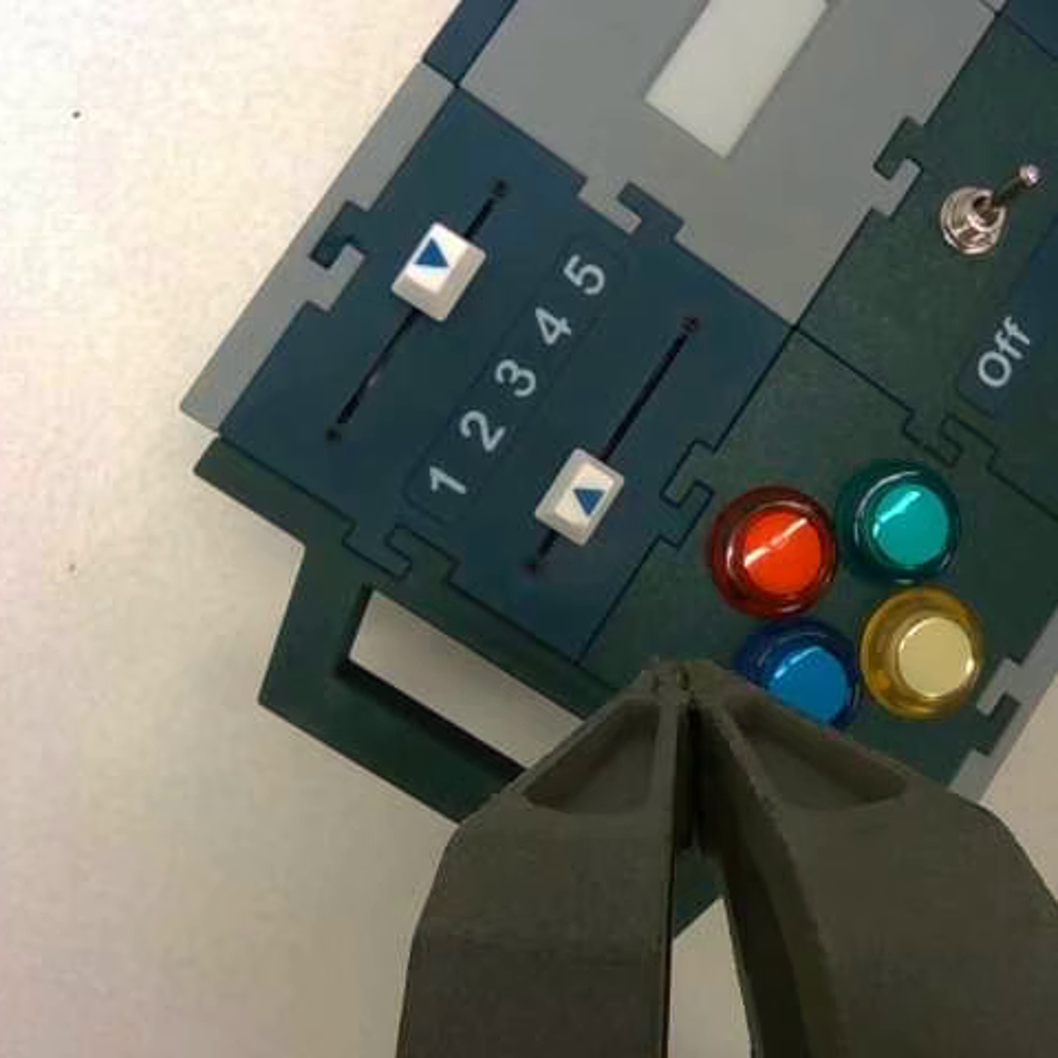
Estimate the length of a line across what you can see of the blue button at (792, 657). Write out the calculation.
True size: about 2.8 cm
Endpoints: (755, 634), (854, 696)
Apparent size = sqrt((854 - 755)^2 + (696 - 634)^2) = 117 px
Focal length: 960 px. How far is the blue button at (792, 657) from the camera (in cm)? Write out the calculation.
Distance from the camera = focal length * true size / apparent size = 960 * 2.8 / 117 = 23.0 cm
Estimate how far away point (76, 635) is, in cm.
23.9
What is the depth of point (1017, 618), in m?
0.245
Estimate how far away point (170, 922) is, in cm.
24.7
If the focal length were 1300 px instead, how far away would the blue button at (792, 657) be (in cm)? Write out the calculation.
Distance from the camera = focal length * true size / apparent size = 1300 * 2.8 / 117 = 31.1 cm
